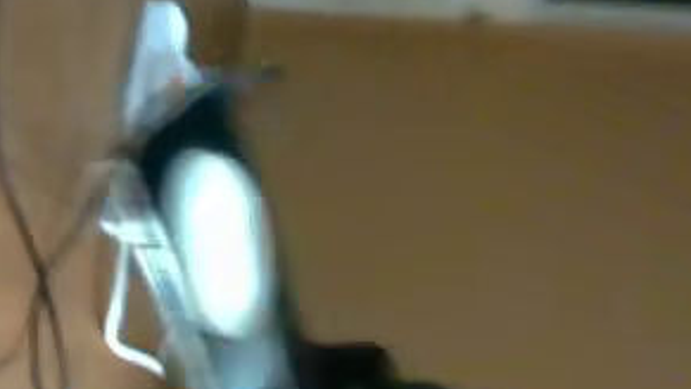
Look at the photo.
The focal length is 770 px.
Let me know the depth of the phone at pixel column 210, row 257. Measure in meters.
Close to 0.225 m.
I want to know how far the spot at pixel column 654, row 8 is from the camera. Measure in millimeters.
Maybe 1047 mm.
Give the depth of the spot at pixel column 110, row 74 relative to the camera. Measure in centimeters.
Close to 59.3 cm.
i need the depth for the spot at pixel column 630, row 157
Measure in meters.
Looks like 1.045 m.
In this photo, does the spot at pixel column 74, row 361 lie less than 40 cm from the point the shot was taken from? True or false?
False
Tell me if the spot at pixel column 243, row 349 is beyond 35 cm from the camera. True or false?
False
